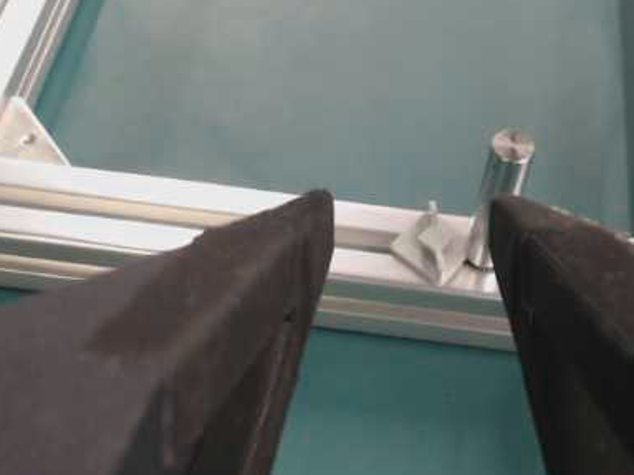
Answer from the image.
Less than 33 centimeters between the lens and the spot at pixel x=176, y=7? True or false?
false
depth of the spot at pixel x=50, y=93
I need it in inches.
15.6 inches
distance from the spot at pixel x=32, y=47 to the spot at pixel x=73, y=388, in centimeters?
33.1 centimeters
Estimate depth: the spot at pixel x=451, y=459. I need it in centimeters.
31.9 centimeters
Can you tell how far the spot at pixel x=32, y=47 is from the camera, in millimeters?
384 millimeters
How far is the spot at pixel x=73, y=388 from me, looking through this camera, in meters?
0.075 meters
